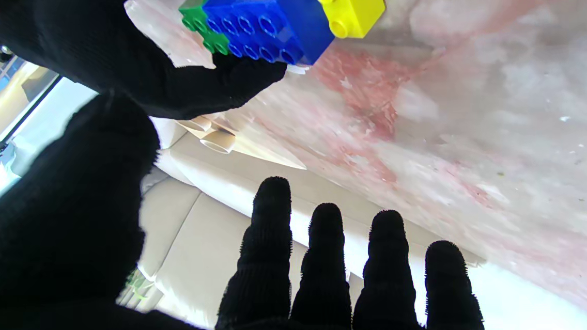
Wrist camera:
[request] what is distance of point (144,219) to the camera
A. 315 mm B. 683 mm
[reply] B.
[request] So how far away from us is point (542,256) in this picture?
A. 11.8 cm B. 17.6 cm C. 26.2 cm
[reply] C.
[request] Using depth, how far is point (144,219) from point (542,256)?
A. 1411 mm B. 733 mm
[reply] B.
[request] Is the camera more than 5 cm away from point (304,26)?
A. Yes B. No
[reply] A.
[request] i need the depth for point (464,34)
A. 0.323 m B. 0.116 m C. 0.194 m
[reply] B.
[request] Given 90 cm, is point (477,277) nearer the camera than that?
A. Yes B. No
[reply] A.
